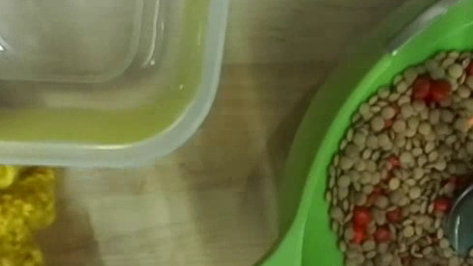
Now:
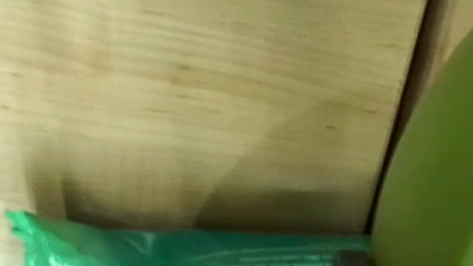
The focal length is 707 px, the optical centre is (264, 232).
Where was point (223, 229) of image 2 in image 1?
out of view
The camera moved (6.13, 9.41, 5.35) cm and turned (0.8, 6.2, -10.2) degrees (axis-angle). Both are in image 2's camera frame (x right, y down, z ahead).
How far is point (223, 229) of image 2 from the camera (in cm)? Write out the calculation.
Match in image 1: out of view, so can't triangulate
Estimated depth ≈ 31.5 cm
